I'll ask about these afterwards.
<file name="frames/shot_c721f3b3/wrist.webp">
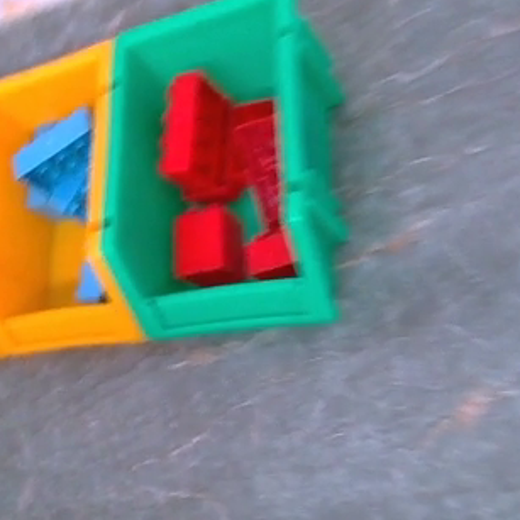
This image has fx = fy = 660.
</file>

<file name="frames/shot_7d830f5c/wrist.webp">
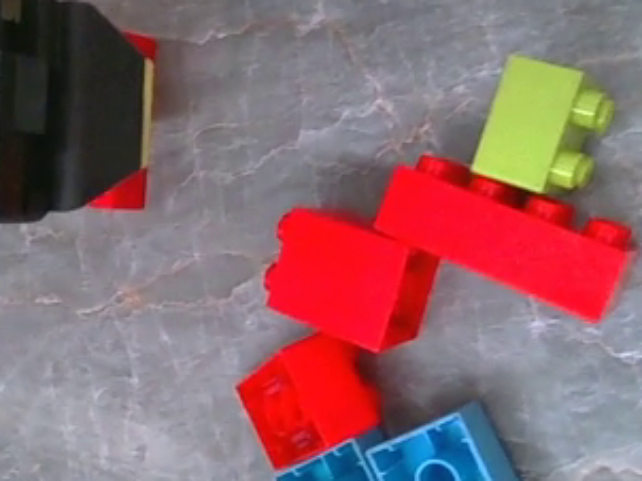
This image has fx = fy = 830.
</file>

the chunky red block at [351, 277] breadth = 0.033 meters
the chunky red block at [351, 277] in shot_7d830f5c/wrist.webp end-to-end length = 0.047 meters
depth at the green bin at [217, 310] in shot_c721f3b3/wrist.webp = 0.371 meters
